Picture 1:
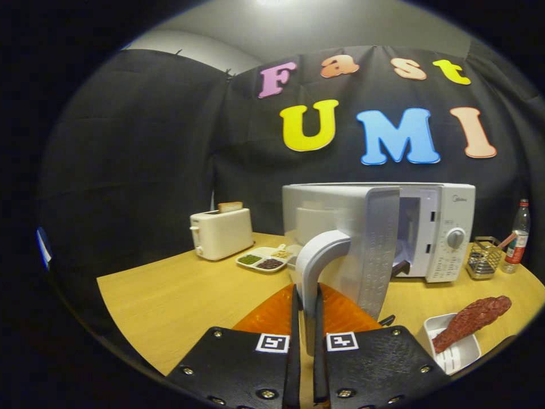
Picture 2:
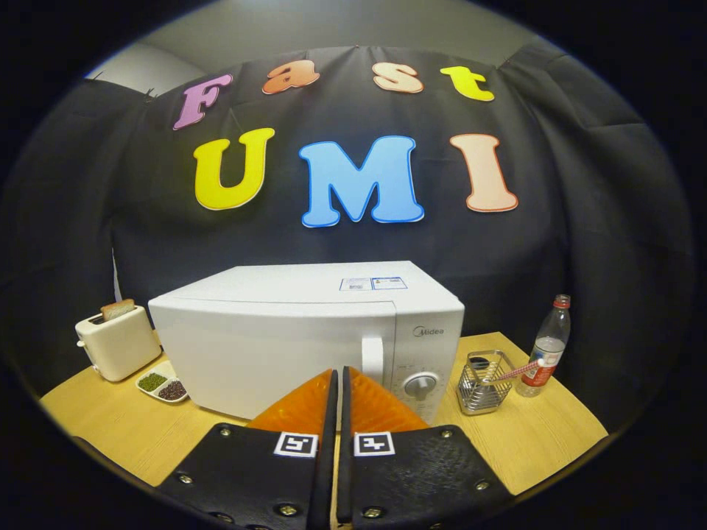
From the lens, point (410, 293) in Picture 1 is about 10 inches away.
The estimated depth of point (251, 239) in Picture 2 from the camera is 26 inches.
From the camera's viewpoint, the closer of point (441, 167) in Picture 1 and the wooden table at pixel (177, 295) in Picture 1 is the wooden table at pixel (177, 295) in Picture 1.
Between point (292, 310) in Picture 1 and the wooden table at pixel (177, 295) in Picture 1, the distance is 15 inches.
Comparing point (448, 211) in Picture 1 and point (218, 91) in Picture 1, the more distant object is point (218, 91) in Picture 1.
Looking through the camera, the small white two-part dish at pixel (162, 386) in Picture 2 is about 12 inches away.
